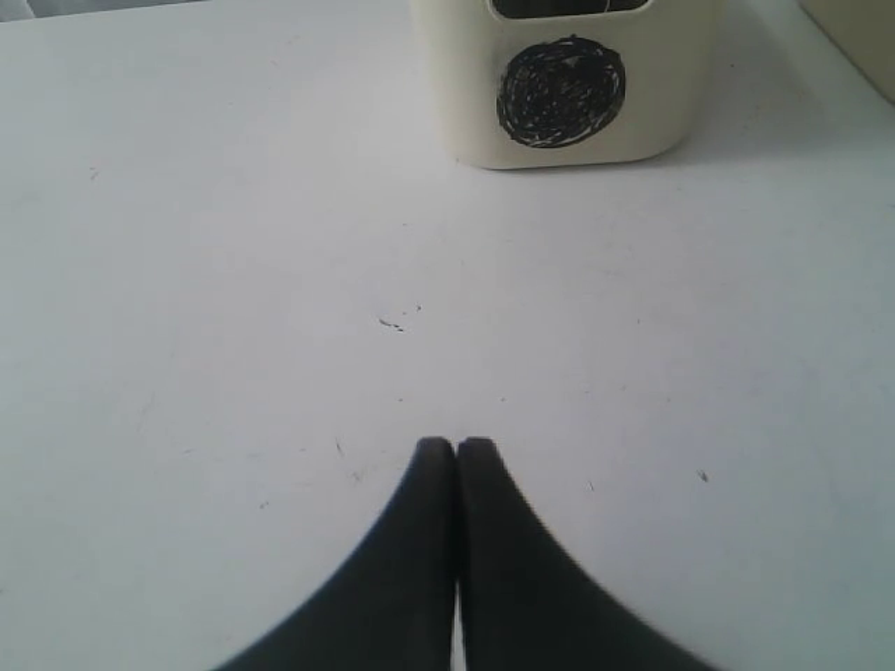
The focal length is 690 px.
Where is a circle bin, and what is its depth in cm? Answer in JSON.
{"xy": [671, 98], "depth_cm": 33.9}
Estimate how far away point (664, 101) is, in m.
0.338
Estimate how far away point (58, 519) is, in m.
0.240
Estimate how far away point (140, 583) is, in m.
0.220
